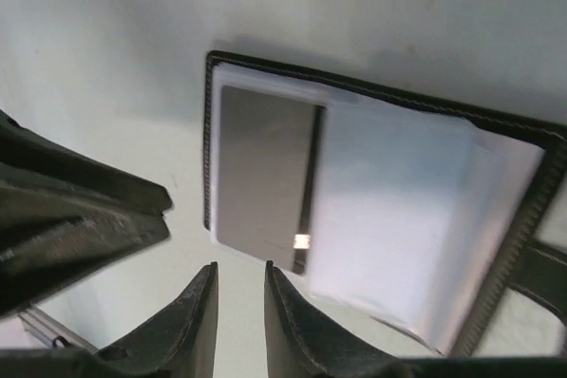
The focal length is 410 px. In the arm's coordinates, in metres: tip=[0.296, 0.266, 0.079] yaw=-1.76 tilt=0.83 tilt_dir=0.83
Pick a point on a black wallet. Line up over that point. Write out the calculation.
Black wallet: at (533, 270)
Spot straight below the gripper: (323, 223)
Error right in the image ≈ 0.078 m
Error up in the image ≈ 0.005 m (measured parallel to the ground, though from here the point appears below the landing spot)
Image right, in the arm's axes = (cos(yaw), sin(yaw)) = (cos(-1.76), sin(-1.76)) = (-0.188, -0.982)
Image up, in the arm's axes = (-sin(yaw), cos(yaw)) = (0.982, -0.188)
Move = error right × image right + error up × image up = 0.078 × (-0.188, -0.982) + 0.005 × (0.982, -0.188) = (-0.010, -0.078) m
Target = tip + move = (0.296, 0.266) + (-0.010, -0.078) = (0.286, 0.188) m
Length of the move = √((-0.010)² + (-0.078)²) = 0.079 m
Lined up before the move (within 0.02 m)? 0.079 ≥ 0.02, so no
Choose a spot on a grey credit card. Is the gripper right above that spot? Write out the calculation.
Grey credit card: at (270, 123)
Spot straight below the gripper: (323, 223)
Error right in the image ≈ -0.030 m
Error up in the image ≈ 0.040 m
Image right, in the arm's axes = (cos(yaw), sin(yaw)) = (cos(-1.76), sin(-1.76)) = (-0.188, -0.982)
Image up, in the arm's axes = (-sin(yaw), cos(yaw)) = (0.982, -0.188)
Move = error right × image right + error up × image up = -0.030 × (-0.188, -0.982) + 0.040 × (0.982, -0.188) = (0.045, 0.022) m
Target = tip + move = (0.296, 0.266) + (0.045, 0.022) = (0.341, 0.288) m
Length of the move = √(0.045² + 0.022²) = 0.050 m
Lined up (within 0.02 m)? 0.050 ≥ 0.02, so no
